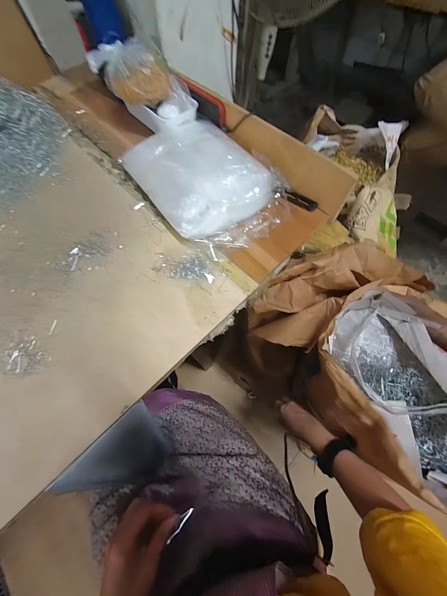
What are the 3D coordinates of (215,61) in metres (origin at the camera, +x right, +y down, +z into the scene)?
(-0.019, -0.574, 0.578)

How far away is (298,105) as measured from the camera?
76.28 inches

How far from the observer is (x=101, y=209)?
45.5 cm

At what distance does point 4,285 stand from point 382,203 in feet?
2.583

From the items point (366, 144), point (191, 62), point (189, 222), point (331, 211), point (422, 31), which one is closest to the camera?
point (189, 222)

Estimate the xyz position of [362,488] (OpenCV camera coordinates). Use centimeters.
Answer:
(21.6, 29.5, 36.9)

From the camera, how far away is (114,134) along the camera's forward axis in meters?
0.536

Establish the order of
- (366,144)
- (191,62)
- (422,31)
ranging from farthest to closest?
(422,31) → (366,144) → (191,62)

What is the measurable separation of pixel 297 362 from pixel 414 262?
115.0 cm

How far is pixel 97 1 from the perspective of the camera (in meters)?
0.433

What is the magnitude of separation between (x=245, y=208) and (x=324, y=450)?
0.463 meters

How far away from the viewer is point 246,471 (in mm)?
411

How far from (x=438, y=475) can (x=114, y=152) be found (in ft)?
2.841

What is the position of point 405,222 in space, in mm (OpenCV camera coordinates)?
(1079, -451, 1412)

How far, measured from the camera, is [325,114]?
786 millimetres

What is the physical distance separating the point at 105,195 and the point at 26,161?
0.192 metres

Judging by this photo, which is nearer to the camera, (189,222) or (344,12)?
(189,222)

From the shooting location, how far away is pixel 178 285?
1.267 ft

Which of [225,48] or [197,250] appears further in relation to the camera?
[225,48]

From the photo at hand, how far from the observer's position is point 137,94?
1.485 ft

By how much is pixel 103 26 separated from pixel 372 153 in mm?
827

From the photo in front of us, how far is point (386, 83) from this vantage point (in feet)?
5.186

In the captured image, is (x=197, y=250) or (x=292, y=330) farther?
(x=292, y=330)
